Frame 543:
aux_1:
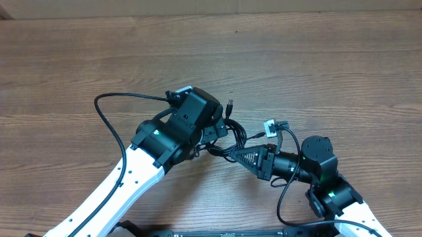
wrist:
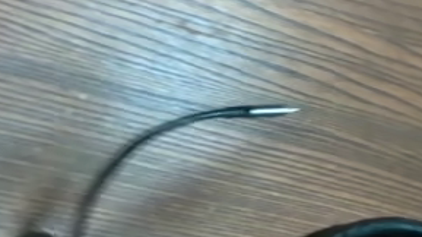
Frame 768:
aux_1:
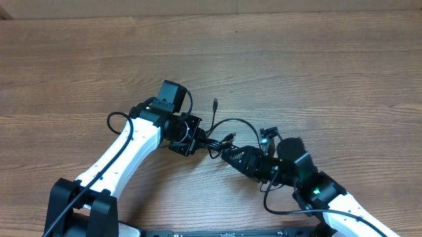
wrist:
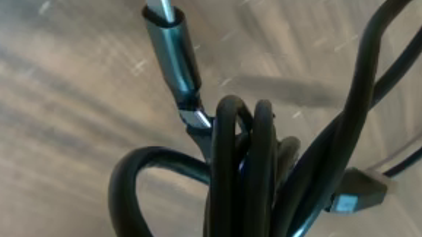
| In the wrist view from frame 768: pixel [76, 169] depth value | 20.2 cm |
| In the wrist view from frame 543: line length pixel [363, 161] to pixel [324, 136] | 3.3 cm |
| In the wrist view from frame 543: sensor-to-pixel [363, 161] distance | 31.0 cm |
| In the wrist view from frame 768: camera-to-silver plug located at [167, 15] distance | 13.8 cm |
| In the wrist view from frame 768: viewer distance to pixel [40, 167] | 19.6 cm |
